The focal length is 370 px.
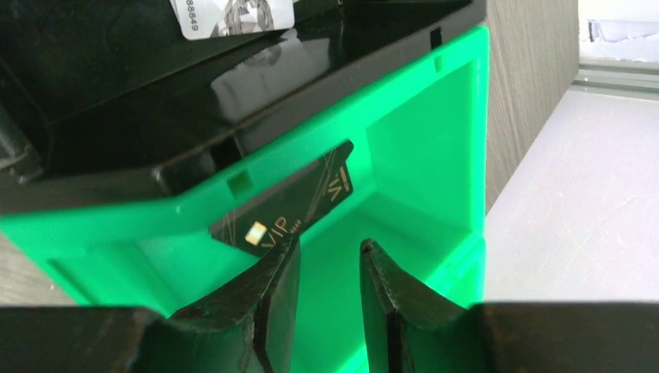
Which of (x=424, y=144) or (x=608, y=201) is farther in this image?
(x=608, y=201)

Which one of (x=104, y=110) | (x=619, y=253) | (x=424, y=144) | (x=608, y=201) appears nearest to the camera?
(x=104, y=110)

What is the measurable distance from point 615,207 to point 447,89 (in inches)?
12.04

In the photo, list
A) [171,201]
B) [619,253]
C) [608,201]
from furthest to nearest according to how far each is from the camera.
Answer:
[608,201]
[619,253]
[171,201]

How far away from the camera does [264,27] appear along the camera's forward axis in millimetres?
171

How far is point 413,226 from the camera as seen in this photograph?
8.95 inches

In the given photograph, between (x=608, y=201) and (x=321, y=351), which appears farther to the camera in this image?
(x=608, y=201)

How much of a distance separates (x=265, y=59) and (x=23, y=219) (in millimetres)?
95

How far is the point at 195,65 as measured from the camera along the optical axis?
6.27 inches

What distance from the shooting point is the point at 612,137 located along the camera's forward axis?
15.96 inches

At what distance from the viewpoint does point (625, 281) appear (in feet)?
1.06

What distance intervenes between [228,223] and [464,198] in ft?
0.41

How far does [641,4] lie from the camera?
1.255 ft

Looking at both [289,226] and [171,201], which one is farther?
[289,226]

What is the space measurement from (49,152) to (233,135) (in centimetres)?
5.8

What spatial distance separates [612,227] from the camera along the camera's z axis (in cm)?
35.4

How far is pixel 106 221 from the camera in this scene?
0.10m

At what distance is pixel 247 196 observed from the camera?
0.10 m

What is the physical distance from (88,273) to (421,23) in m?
0.15

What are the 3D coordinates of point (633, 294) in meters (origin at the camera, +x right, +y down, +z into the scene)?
(0.266, 0.094, 0.315)

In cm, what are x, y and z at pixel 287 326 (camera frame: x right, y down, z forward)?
(-1.2, 4.1, 10.9)

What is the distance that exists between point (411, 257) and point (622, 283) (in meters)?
0.25

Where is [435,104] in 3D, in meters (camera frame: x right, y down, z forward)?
(0.052, -0.040, 0.183)
